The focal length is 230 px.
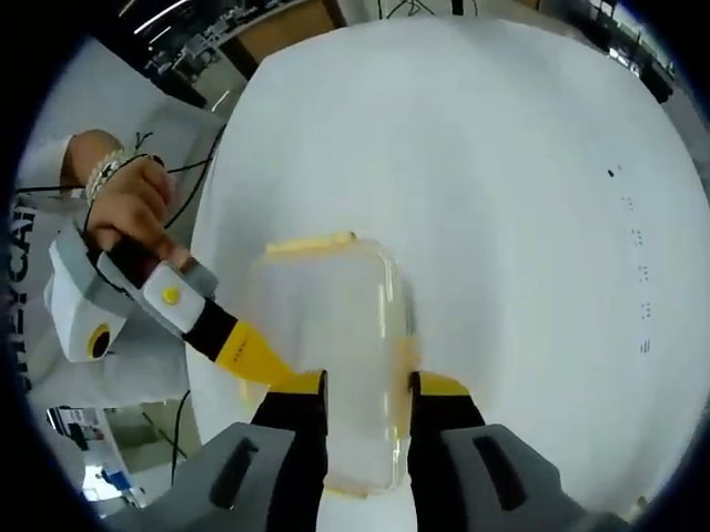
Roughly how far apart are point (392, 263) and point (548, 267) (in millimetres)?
144

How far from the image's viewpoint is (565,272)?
156 millimetres

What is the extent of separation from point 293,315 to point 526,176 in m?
0.263

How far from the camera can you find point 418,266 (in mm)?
196

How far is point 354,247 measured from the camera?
7.77 inches

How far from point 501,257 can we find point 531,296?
4.4cm

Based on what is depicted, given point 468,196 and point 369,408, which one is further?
point 468,196

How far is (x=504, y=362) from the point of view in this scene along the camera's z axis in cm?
16.1

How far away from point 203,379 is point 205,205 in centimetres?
26.1

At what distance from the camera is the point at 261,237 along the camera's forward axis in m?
0.250

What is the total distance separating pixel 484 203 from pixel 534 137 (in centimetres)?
12.2

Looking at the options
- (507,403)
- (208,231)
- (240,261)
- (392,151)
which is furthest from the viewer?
(208,231)

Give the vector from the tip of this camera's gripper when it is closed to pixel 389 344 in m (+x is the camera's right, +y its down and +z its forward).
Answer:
(0.009, 0.003, 0.049)

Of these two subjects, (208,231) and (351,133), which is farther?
(208,231)

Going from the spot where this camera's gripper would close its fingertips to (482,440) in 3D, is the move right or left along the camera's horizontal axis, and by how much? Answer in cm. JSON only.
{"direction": "right", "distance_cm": 2.3}

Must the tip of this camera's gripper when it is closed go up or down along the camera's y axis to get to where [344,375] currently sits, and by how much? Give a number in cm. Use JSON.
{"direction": "down", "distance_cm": 3.1}

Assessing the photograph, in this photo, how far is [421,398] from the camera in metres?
0.085

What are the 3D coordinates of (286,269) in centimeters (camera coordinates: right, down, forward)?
(-7.2, 0.0, 20.9)

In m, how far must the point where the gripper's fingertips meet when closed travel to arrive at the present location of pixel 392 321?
0.057

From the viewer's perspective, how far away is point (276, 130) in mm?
285

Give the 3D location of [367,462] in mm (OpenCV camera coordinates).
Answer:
(3, 170, 155)

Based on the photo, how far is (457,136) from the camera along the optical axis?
20.8 cm

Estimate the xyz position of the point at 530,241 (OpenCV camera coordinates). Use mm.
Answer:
(149, -26, 171)

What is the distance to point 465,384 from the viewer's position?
168 mm

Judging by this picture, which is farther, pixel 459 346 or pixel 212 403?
pixel 212 403

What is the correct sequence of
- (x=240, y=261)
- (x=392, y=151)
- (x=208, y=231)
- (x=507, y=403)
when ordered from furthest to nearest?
1. (x=208, y=231)
2. (x=240, y=261)
3. (x=392, y=151)
4. (x=507, y=403)

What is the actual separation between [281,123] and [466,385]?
397 millimetres
